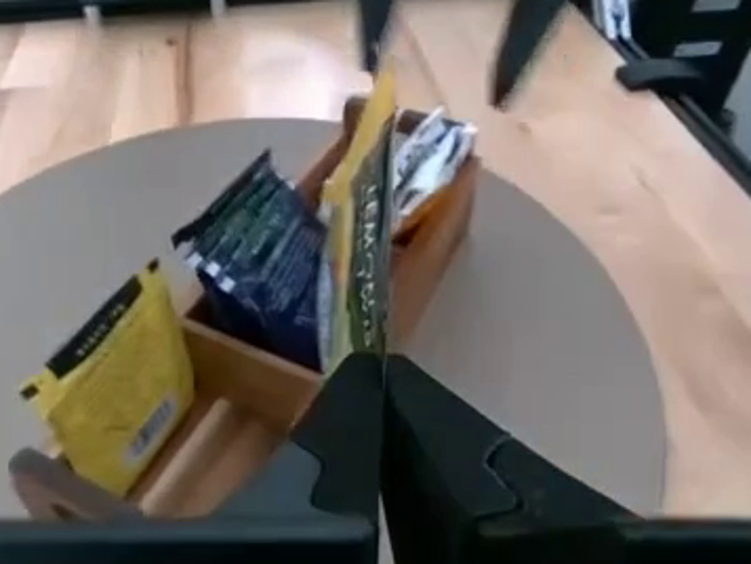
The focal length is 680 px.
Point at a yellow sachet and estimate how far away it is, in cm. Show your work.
Location: (112, 388)
Edges: (63, 450), (180, 332)
Size in the image = sqrt((180 - 63)^2 + (450 - 332)^2) = 166 px
Real size: about 6.1 cm
Distance = focal length * real size / size in the image = 680 * 6.1 / 166 = 25.0 cm
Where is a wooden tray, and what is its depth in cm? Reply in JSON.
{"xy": [257, 390], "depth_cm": 26.8}
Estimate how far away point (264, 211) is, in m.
0.273
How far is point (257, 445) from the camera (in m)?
0.272
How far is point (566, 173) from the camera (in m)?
0.416
